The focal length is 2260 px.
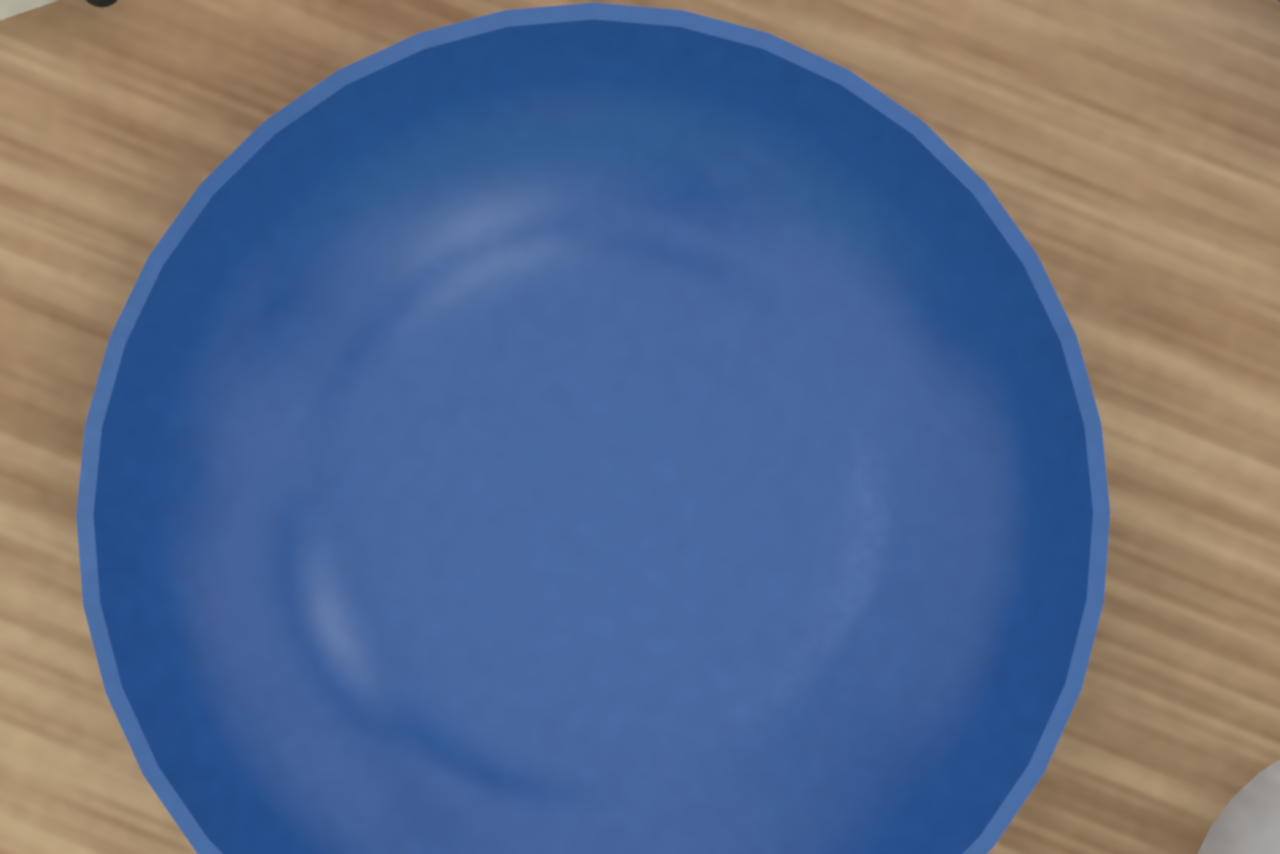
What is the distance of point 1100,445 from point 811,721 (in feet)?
0.250

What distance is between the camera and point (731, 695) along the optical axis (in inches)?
16.77

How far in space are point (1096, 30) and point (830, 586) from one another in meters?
0.119

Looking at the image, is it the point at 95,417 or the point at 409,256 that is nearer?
the point at 95,417

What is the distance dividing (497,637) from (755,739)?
0.052 meters

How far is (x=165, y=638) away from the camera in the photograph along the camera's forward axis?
1.320 feet

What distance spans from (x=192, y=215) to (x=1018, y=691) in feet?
0.550

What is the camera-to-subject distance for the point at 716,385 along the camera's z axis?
1.408ft

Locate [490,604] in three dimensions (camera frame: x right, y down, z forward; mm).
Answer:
(-28, 33, 427)

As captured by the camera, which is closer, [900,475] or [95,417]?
[95,417]

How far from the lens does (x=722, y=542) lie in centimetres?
42.8

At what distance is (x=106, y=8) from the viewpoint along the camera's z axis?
43.6 cm

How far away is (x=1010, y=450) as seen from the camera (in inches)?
16.14

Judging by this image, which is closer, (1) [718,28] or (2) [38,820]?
(1) [718,28]

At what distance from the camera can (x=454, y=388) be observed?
1.406 ft

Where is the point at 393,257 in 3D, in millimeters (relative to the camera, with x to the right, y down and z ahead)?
(-46, -32, 423)

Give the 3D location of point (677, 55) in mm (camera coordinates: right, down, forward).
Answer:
(7, -66, 404)

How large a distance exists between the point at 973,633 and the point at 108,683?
154 millimetres

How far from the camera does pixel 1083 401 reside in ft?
1.291

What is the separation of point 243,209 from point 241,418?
40 millimetres

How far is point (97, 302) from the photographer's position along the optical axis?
17.05 inches
